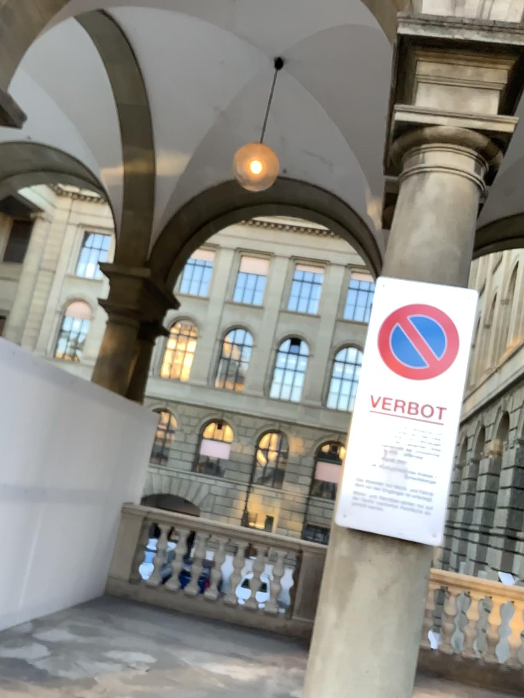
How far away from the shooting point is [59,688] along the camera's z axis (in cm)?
415

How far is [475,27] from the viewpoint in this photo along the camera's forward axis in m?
2.98

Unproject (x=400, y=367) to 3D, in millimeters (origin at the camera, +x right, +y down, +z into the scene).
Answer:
(543, 73, 2732)

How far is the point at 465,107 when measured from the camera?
2982 millimetres

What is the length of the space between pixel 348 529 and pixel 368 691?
0.59 metres

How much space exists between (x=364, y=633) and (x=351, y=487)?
0.54 m

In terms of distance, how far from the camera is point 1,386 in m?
4.78

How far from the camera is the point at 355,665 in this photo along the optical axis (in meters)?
2.57

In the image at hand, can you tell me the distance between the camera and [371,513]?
2636 mm

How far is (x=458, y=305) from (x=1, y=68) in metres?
3.25

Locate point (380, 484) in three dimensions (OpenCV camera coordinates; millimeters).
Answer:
(455, 517, 2654)

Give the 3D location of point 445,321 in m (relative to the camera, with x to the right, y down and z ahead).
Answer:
(0.73, -0.11, 2.76)

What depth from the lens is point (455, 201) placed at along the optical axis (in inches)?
118

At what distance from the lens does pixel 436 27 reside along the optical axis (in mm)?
3004

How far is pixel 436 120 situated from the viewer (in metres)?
2.97
